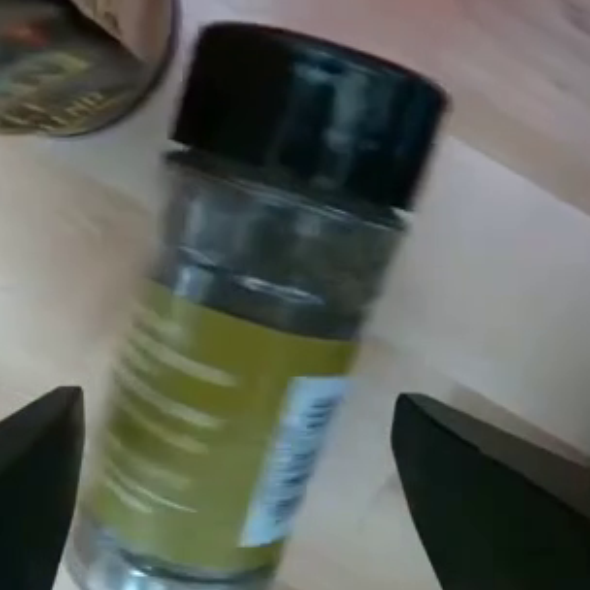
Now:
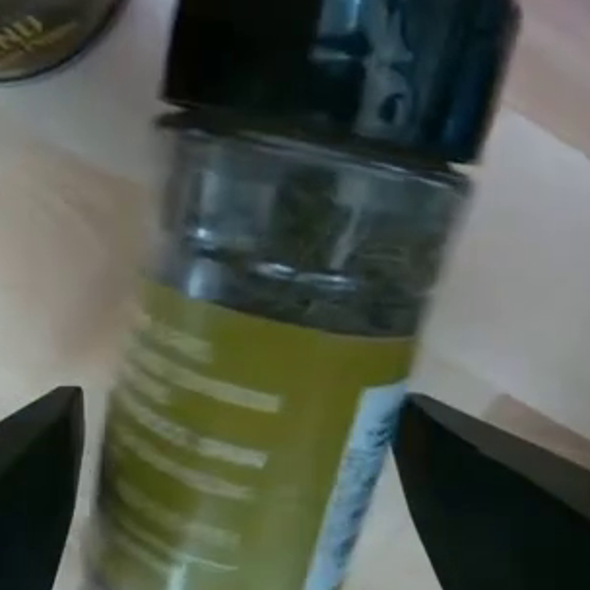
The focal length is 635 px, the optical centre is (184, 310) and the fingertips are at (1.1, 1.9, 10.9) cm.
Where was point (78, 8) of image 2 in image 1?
[130, 83]
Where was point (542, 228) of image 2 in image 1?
[492, 242]
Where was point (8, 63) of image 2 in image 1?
[77, 125]
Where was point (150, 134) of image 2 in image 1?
[164, 170]
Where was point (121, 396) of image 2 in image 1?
[120, 369]
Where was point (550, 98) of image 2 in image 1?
[493, 131]
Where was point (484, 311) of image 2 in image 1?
[440, 311]
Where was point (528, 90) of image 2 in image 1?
[473, 124]
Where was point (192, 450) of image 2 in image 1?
[167, 412]
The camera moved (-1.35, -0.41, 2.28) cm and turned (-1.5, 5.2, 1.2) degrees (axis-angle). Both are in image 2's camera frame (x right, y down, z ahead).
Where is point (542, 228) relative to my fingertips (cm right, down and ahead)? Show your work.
Same point in image 1: (492, 242)
Lens distortion: small
With the camera's turn undone = (492, 242) rotated by (1.5, -5.2, -1.2) degrees = (423, 222)
Disparity in x = 423 − 542 = -119 px
Pixels from centre = 423 − 184 = 239 px
Depth = (focal length × move right − pixels from centre × move ahead) / disparity = (635 × (-1.35) − 239 × 2.28) / (-119) = (-857.25 − 544.92) / (-119) = -1402.17 / (-119) = 11.8 cm
Right of the camera = (x − centre x) × depth / focal length = (542 − 184) × 11.8 / 635 = 6.7 cm
Down from the camera = (y − centre y) × depth / focal length = (228 − 310) × 11.8 / 635 = -1.5 cm
From the fingertips = (right, down, depth) − fingertips = (6.7, -1.5, 11.8) − (1.1, 1.9, 10.9) = (5.6, -3.4, 0.9) cm
Between the fingers? no
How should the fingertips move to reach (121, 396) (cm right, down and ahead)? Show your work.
Same point in image 1: (120, 369)
Lens distortion: small
With the camera's turn undone = (120, 369) rotated by (1.5, -5.2, -1.2) degrees = (62, 355)
Disparity in x = 62 − 121 = -59 px
Pixels from centre = 62 − 184 = -122 px
Depth = (focal length × move right − pixels from centre × move ahead) / disparity = (635 × (-1.35) − (-122) × 2.28) / (-59) = (-857.25 − (-278.16)) / (-59) = -579.09 / (-59) = 9.8 cm
Right of the camera = (x − centre x) × depth / focal length = (121 − 184) × 9.8 / 635 = -1.0 cm
Down from the camera = (y − centre y) × depth / focal length = (396 − 310) × 9.8 / 635 = 1.3 cm
From the fingertips = (right, down, depth) − fingertips = (-1.0, 1.3, 9.8) − (1.1, 1.9, 10.9) = (-2.1, -0.6, -1.1) cm
Between the fingers? maybe
